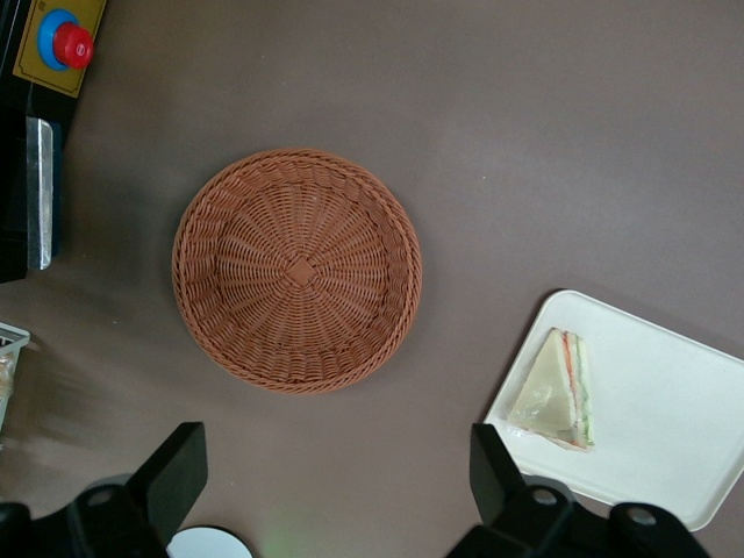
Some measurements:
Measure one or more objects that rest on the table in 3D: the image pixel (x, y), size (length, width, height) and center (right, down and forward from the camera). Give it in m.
1. brown wicker basket: [295, 271]; [0.283, 0.281, 0.058]; [-0.088, -0.007, 0.556] m

